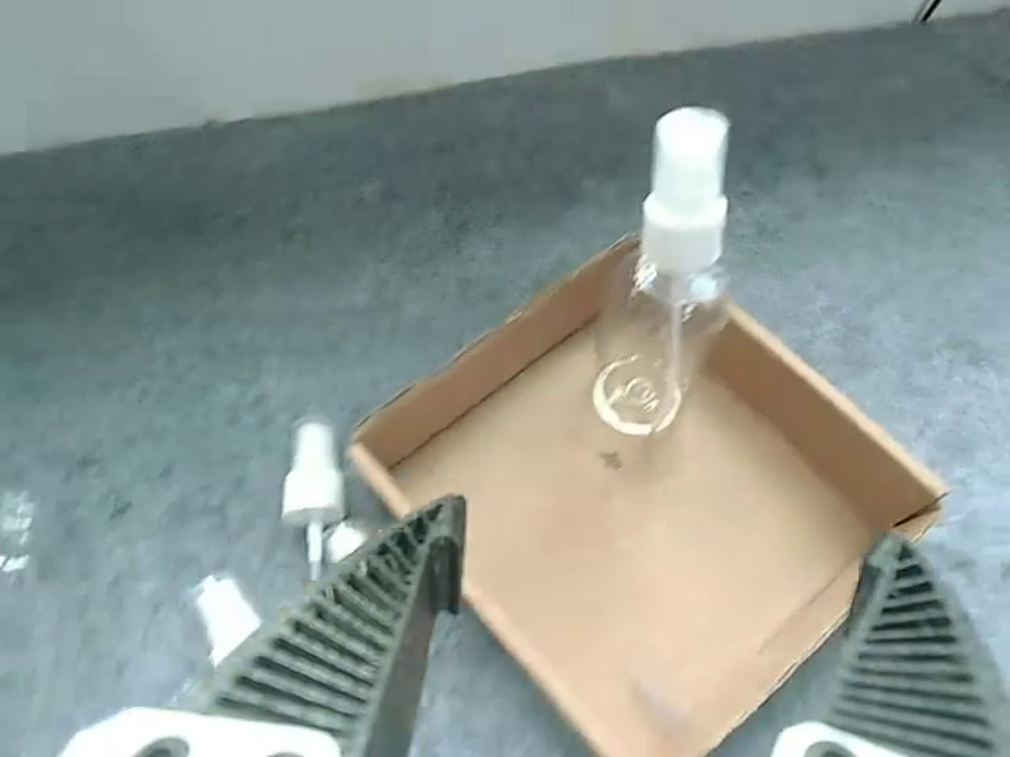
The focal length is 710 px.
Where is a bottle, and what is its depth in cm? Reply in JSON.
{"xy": [665, 306], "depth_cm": 22.8}
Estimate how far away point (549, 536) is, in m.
0.286
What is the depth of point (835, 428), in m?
0.277
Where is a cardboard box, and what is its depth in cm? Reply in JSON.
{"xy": [657, 576], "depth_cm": 28.1}
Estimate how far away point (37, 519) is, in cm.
28.6
